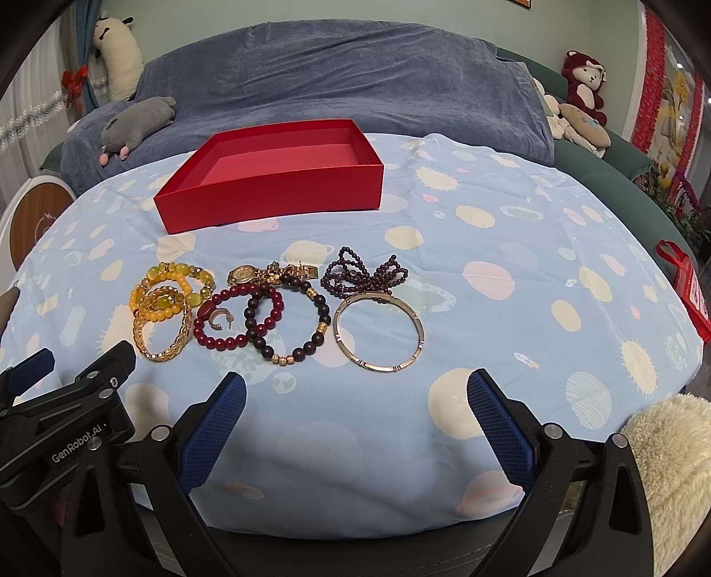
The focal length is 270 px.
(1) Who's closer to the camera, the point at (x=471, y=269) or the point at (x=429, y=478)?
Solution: The point at (x=429, y=478).
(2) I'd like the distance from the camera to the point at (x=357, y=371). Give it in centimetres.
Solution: 15.9 cm.
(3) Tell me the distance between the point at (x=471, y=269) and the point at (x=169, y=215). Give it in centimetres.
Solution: 30.1 cm.
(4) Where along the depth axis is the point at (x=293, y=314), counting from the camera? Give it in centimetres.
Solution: 18.5 cm.
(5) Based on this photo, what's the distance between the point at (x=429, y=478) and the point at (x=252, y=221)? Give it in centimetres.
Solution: 26.6 cm.
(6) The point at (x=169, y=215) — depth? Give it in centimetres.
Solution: 23.1 cm.
